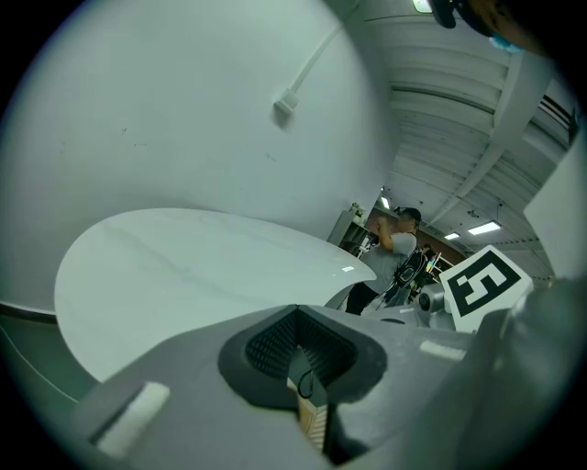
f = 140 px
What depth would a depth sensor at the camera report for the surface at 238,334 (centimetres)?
6.3 centimetres

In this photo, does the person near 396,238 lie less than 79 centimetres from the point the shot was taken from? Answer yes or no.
no

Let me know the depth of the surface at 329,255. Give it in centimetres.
68.1 centimetres

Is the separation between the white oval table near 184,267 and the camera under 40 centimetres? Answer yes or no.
yes

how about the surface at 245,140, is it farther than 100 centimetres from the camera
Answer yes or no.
no

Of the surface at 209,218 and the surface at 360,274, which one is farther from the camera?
the surface at 360,274

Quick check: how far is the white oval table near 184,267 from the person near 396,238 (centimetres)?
138.9 centimetres

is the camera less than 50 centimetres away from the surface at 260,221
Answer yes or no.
no

